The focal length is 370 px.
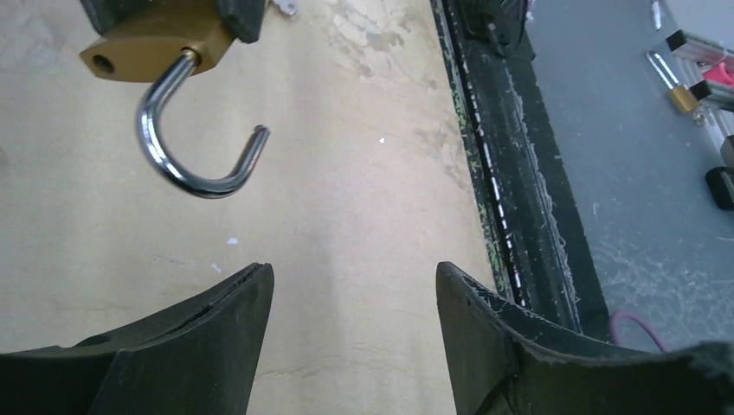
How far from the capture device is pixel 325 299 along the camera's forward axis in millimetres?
276

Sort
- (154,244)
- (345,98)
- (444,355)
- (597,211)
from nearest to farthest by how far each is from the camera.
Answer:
(154,244) < (444,355) < (345,98) < (597,211)

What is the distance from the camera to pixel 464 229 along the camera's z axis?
13.98 inches

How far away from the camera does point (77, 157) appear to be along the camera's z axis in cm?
24.2

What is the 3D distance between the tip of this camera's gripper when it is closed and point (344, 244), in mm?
151

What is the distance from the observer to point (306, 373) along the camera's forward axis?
0.253 meters

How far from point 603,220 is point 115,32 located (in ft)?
1.586

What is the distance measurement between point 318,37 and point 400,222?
201 millimetres

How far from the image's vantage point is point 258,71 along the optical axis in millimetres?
322

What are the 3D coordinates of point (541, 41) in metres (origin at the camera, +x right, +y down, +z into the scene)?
(0.239, -0.241, 0.522)

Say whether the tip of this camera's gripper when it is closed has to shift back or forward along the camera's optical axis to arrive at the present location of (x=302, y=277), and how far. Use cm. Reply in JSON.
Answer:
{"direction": "forward", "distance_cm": 12.7}

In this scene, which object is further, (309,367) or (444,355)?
(444,355)

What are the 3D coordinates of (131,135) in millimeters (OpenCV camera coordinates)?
(-171, -54, 261)

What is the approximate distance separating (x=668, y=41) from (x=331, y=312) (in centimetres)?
79.6

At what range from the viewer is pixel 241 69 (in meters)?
0.316

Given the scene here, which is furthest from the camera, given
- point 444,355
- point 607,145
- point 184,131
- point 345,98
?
point 607,145

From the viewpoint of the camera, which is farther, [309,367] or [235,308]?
[309,367]

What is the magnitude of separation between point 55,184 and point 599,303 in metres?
0.475

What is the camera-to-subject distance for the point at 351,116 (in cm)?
34.7

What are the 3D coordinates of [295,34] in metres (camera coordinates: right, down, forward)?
(-0.074, -0.170, 0.354)

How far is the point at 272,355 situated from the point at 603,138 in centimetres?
49.3

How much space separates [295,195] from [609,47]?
0.598 meters

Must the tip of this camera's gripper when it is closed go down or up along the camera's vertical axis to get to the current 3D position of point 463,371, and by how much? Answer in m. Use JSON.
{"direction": "down", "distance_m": 0.021}

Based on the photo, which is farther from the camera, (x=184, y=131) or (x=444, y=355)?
(x=444, y=355)

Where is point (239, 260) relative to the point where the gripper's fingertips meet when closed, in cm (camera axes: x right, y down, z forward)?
(-8.6, 1.0, 11.3)

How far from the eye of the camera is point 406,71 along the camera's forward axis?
399mm

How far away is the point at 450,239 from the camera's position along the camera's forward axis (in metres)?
0.345
